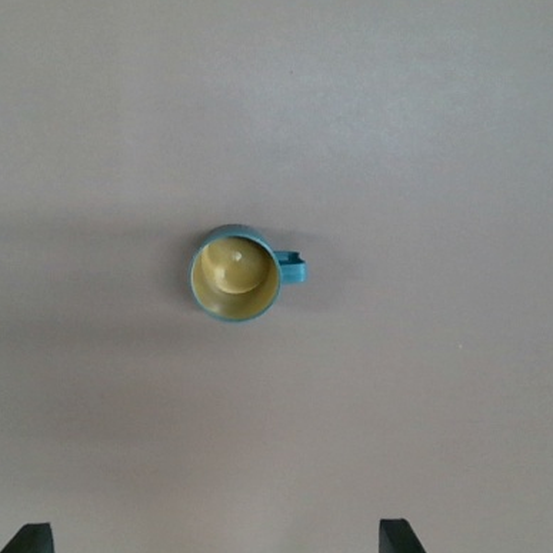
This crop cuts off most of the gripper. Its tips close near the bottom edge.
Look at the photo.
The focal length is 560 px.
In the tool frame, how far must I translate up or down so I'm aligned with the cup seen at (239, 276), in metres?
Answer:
up by 0.066 metres
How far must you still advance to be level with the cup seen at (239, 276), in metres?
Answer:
roughly 0.419 metres
